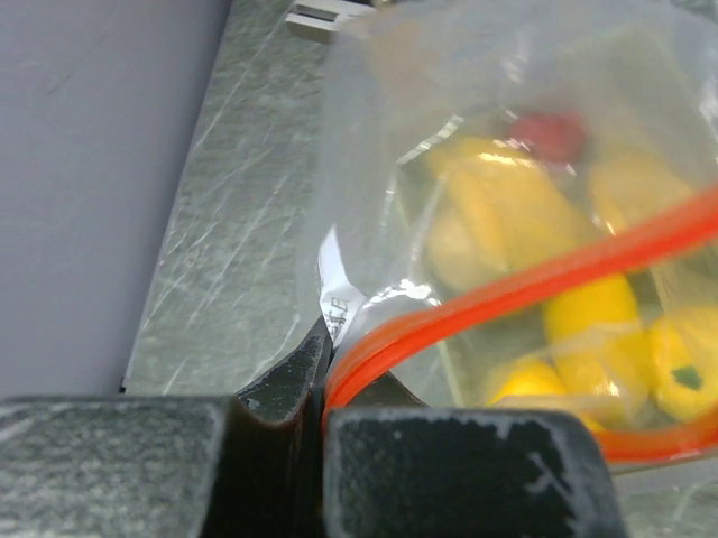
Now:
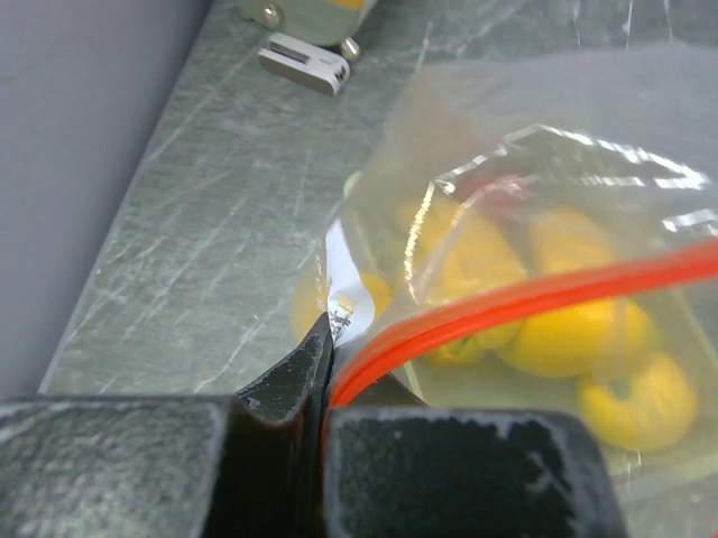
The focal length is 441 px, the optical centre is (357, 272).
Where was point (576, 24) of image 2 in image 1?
out of view
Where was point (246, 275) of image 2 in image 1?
[294, 253]
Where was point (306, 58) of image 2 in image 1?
[335, 16]
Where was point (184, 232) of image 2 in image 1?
[233, 216]
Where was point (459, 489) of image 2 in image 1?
on the gripper
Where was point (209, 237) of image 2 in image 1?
[256, 218]
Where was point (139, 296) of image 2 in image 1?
[198, 283]
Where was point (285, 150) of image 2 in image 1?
[322, 119]
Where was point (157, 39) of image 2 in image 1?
[189, 24]
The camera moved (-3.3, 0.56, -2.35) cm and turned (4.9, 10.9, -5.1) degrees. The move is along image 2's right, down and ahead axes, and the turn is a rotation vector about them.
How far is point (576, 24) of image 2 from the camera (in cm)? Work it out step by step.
Same point in image 1: out of view, so can't triangulate
Depth ≈ 50.3 cm
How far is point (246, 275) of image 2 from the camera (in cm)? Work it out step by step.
Same point in image 1: (294, 253)
Lens distortion: small
With the camera's turn undone = (294, 253) rotated by (-4.9, -10.9, 5.1) degrees = (205, 281)
Shift in x = 205 - 246 = -41 px
Pixels from centre = 205 - 357 = -152 px
Depth = (focal length * move right - pixels from centre * move ahead) / shift = (441 * (-3.3) - (-152) * (-2.35)) / (-41) = (-1455.3 - 357.2) / (-41) = -1812.5 / (-41) = 44.2 cm
